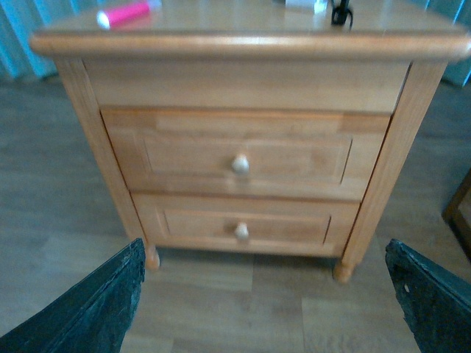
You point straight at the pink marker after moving 152 millimetres to the left and 64 millimetres up.
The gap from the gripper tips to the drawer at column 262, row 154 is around 310 millimetres.
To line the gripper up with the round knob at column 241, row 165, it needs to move 2 millimetres to the left.
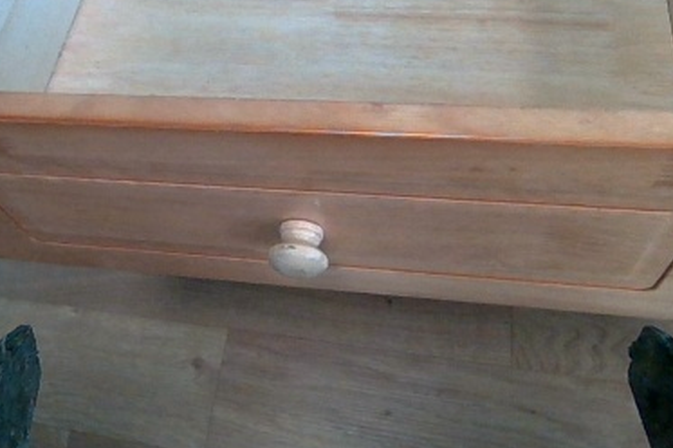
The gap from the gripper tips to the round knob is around 190 millimetres.
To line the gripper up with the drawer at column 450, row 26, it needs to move 93 millimetres to the right.
